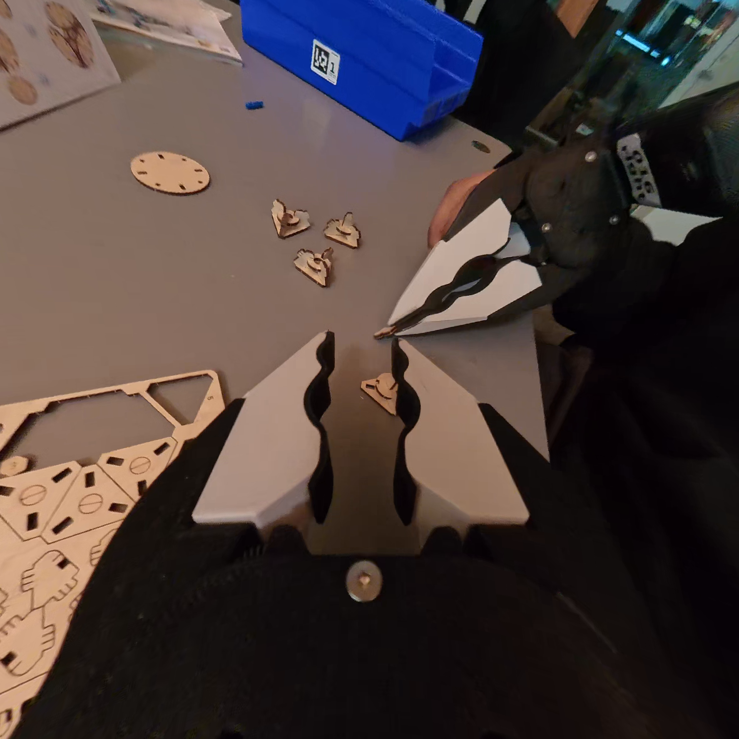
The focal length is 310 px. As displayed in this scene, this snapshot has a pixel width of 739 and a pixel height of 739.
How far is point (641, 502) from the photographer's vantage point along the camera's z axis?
0.231m

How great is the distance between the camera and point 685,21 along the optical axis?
337.3 centimetres

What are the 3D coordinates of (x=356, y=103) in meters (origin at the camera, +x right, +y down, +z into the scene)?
(-0.017, -0.356, 0.414)

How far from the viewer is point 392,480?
17.4cm

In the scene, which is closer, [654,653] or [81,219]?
[654,653]

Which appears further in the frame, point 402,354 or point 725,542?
point 725,542

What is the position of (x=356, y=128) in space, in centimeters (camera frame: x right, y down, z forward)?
(-1.6, -31.2, 40.1)

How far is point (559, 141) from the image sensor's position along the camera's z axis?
3.063 meters

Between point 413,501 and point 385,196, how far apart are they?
13.52 inches

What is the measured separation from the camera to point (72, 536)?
11.9 centimetres

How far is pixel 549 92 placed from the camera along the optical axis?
1.823 meters

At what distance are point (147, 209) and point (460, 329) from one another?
25.1cm

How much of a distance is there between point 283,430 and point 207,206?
0.238 metres

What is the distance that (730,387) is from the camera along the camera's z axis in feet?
0.742

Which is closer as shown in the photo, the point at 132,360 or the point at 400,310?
the point at 132,360

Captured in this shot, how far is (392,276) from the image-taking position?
0.885 feet

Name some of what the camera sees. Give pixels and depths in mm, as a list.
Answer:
- blue bin (360,60): 377 mm
- small triangular wooden assembly (380,391): 195 mm
- laser-cut wooden sheet (74,490): 126 mm
- grey table (160,300): 188 mm
- round slotted disc (170,174): 245 mm

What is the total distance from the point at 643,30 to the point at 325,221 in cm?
588.7
